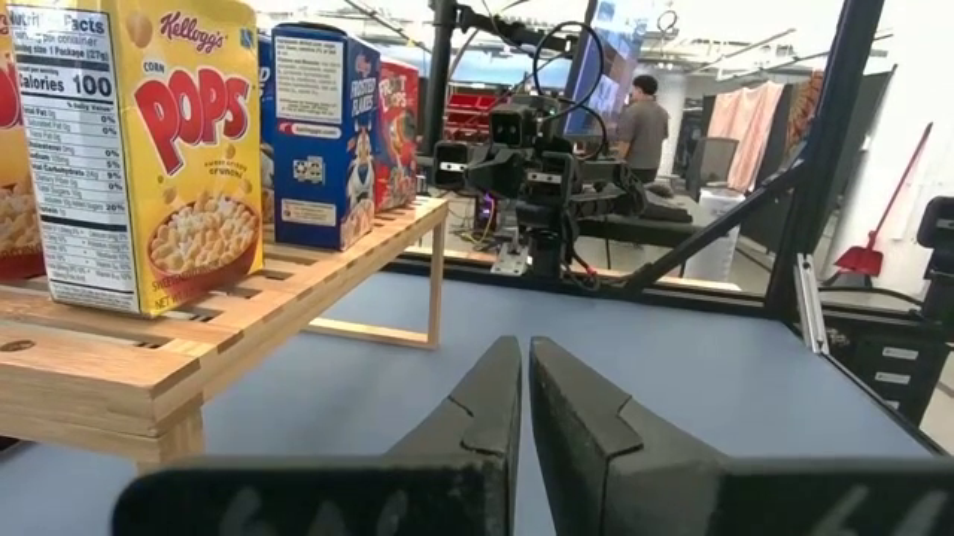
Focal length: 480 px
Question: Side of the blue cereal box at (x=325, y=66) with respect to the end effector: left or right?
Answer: Left

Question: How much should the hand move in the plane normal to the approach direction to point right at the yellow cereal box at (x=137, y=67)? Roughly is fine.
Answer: Left: 0.12 m, up: 0.06 m

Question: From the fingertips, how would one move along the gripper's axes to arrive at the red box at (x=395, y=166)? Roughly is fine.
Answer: Left: 0.08 m, up: 0.00 m, forward: 0.30 m

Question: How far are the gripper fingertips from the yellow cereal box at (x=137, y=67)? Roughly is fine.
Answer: 0.15 m

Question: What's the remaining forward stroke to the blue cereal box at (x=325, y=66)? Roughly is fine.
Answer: 0.18 m

